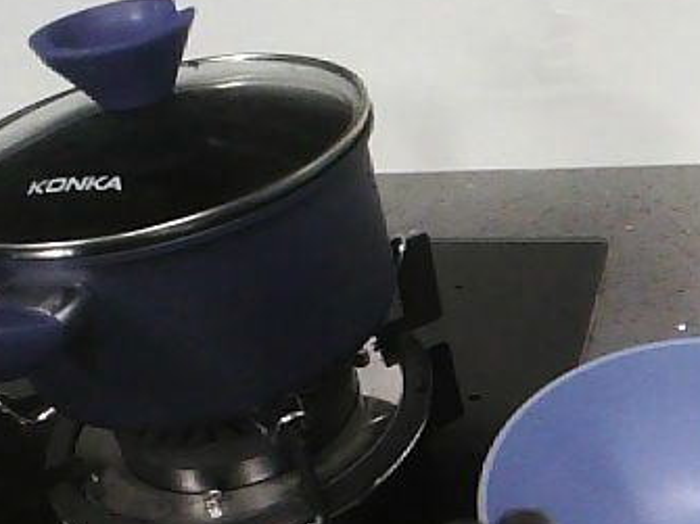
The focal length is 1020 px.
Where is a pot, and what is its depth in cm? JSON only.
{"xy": [170, 226], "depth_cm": 34.3}
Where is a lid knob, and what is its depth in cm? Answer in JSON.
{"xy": [115, 49], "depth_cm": 38.2}
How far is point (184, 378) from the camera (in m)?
0.374
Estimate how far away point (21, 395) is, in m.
0.453
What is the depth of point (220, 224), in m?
0.348
